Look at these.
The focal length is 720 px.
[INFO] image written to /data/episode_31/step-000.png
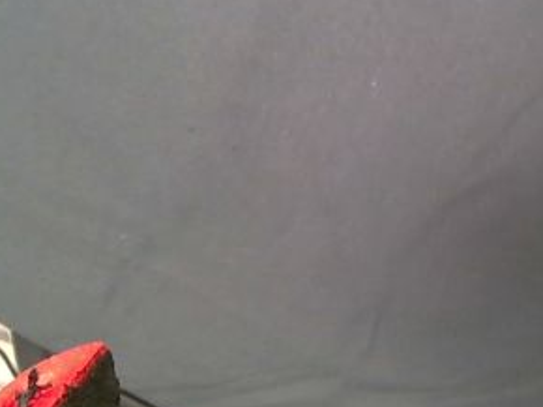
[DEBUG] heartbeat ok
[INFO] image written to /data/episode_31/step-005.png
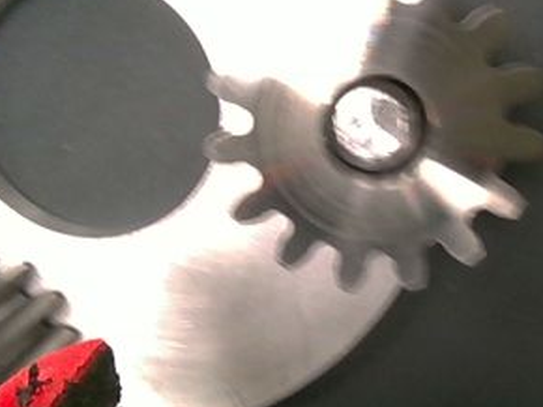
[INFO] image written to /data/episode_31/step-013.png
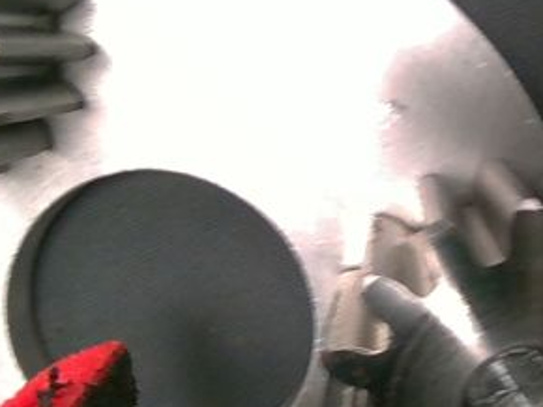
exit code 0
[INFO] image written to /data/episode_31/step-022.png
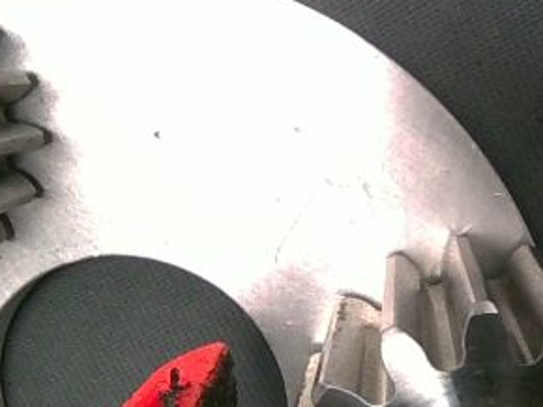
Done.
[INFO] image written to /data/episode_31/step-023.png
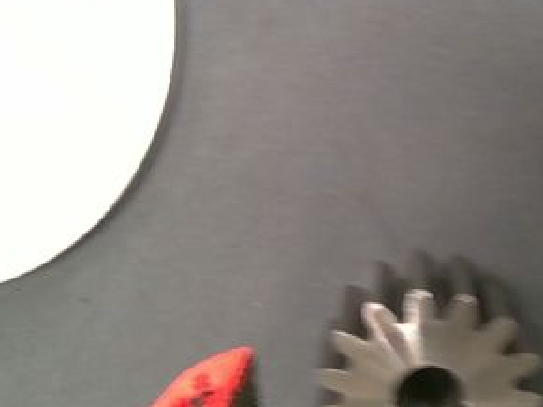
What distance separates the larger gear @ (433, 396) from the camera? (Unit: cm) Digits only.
16.1

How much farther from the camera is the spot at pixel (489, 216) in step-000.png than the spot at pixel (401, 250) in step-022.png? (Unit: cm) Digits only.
19.2

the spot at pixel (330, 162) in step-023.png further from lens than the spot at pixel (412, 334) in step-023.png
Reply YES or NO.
YES

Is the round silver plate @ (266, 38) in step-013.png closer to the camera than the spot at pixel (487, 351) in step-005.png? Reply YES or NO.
YES

